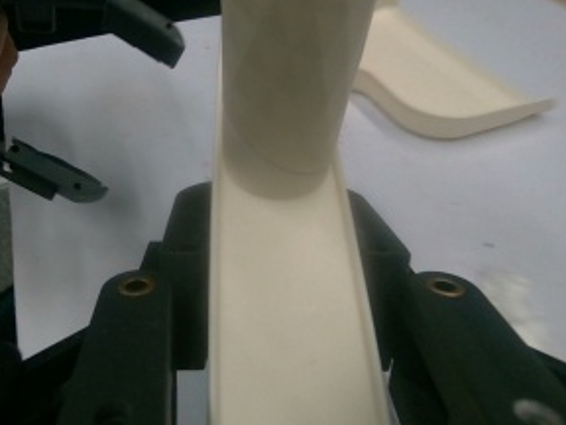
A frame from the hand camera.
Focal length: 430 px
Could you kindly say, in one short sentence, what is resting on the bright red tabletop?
The tabletop is actually a pale whitish colour rather than red, and a curved cream-coloured piece is resting on it.
How far back from the lens is the surface at (128, 103) (millimeters)? Roughly is fine. Write numbers in words.
Two hundred eighty millimetres
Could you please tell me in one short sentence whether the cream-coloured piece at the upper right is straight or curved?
The cream-coloured piece at the upper right is curved.
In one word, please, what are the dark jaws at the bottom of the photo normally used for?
Gripping
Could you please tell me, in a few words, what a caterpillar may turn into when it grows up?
A butterfly or moth
I'm checking: the surface at (295, 111) further than 30 millimetres from the camera?
Yes
please estimate depth for the point at (287, 315)
(in millimeters) Roughly is fine. Write numbers in words.
Seventy-four millimetres
Judging from the image, how far is the point at (287, 315) from the surface at (264, 77) (millimeters)? Roughly is fine. Write numbers in words.
Forty-one millimetres
